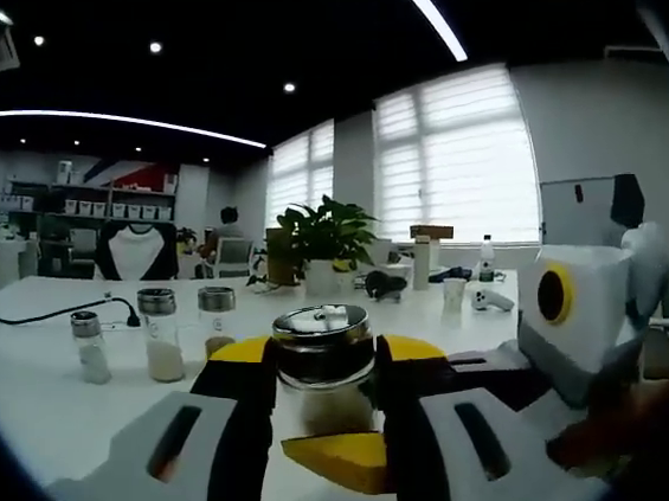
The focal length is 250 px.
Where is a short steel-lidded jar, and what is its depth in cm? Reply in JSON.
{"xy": [325, 342], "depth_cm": 9.0}
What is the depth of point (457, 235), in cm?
203.7
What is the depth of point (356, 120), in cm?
292.9
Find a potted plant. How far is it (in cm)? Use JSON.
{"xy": [329, 235], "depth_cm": 89.6}
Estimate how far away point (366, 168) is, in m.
2.79
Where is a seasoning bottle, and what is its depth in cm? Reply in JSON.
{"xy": [156, 303], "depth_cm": 24.1}
